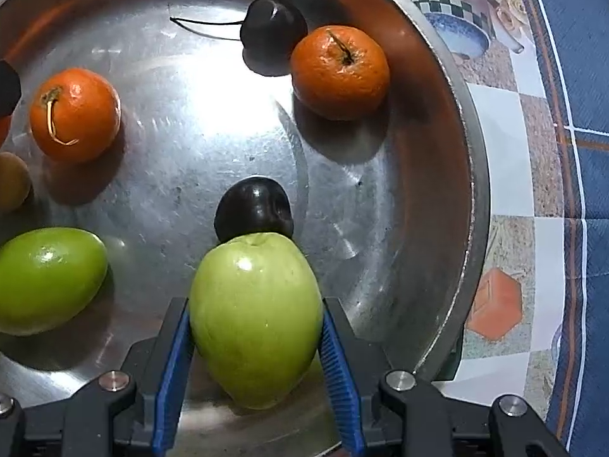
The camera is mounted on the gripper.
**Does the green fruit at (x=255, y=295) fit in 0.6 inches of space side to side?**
No.

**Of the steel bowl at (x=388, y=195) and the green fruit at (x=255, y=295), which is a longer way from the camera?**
The steel bowl is the farther one.

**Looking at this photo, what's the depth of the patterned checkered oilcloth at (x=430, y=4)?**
Looks like 6.3 inches.

